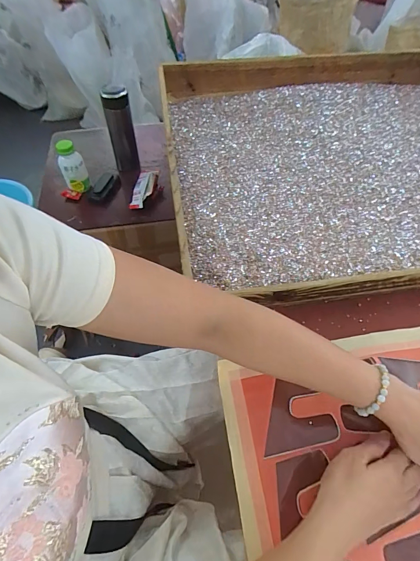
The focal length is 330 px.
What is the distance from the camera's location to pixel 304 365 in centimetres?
35.6

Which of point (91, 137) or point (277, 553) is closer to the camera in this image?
point (277, 553)

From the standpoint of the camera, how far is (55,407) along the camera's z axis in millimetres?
264

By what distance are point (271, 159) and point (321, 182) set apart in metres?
0.112

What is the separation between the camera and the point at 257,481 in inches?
15.38

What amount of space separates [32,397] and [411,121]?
0.892 metres

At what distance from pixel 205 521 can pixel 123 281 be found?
15.89 inches

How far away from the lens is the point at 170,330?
1.083 feet

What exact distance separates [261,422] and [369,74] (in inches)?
33.98

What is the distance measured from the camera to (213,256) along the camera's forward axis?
0.529 metres

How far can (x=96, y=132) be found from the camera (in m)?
1.052

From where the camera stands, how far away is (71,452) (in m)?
0.277

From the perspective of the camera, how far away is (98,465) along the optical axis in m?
0.424

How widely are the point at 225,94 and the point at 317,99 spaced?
21.7 cm

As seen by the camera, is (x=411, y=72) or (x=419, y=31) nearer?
(x=411, y=72)

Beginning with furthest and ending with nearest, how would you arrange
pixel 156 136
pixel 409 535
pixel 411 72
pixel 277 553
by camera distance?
pixel 156 136 → pixel 411 72 → pixel 409 535 → pixel 277 553

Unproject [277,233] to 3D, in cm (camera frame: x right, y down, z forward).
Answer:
(11.5, -8.1, 57.3)

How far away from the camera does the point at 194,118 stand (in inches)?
29.46

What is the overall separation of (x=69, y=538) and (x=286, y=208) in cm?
53.9

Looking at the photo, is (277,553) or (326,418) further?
(326,418)

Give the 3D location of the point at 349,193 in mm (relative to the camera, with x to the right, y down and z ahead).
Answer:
(259, -162, 619)

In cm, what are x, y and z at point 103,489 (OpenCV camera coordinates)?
(-13.1, 25.6, 40.9)

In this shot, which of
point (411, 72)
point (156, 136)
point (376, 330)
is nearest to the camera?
point (376, 330)
